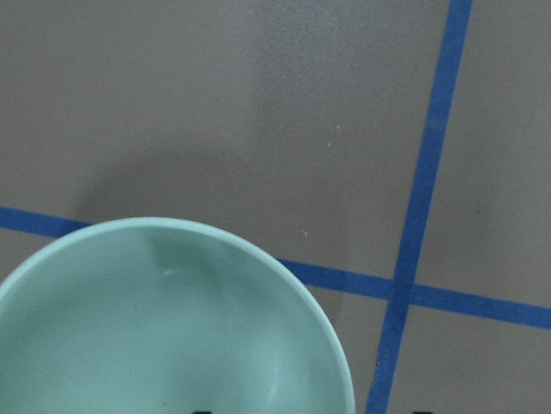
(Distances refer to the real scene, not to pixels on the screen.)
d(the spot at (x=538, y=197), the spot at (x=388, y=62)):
9.3 cm
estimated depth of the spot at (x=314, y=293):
18.7 cm
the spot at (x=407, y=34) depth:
18.1 cm
